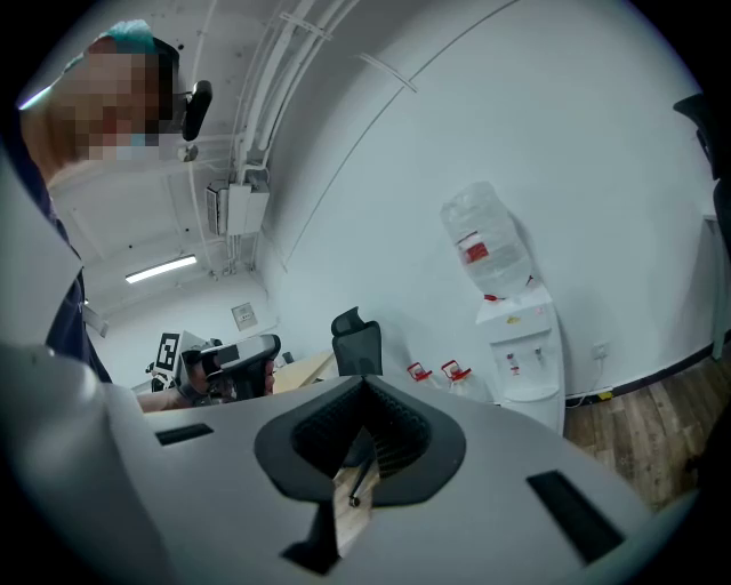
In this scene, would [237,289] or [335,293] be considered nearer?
[335,293]

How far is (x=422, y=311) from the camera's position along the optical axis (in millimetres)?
1106

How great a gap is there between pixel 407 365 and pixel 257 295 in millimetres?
3759

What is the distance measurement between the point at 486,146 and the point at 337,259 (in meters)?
1.345

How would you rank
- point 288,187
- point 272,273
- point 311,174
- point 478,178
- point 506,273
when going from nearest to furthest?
point 506,273
point 478,178
point 311,174
point 288,187
point 272,273

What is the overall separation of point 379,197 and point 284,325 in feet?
10.441

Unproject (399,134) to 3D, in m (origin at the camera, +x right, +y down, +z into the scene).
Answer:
(0.202, -0.945, 0.819)

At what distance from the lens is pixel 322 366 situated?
147.2cm

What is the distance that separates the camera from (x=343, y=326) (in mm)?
1329

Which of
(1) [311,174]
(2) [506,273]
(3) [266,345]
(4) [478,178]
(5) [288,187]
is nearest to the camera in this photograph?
(3) [266,345]

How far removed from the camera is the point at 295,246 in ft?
6.716

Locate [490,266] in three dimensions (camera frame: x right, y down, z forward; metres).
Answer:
(0.455, -0.088, 0.546)

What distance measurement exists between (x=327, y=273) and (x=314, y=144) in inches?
49.91

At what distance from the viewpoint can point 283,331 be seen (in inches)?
140.62

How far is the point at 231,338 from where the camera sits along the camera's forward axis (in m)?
3.082

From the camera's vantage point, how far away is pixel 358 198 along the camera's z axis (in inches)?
46.91

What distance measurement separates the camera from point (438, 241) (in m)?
0.902

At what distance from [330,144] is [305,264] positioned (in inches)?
51.02

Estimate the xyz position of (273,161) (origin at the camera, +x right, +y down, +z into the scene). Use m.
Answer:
(-1.254, -1.761, 1.861)

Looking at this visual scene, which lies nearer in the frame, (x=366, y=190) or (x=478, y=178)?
(x=478, y=178)

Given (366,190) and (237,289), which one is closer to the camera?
(366,190)

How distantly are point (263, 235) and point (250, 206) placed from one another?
93.5 centimetres

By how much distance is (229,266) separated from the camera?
10.247 ft
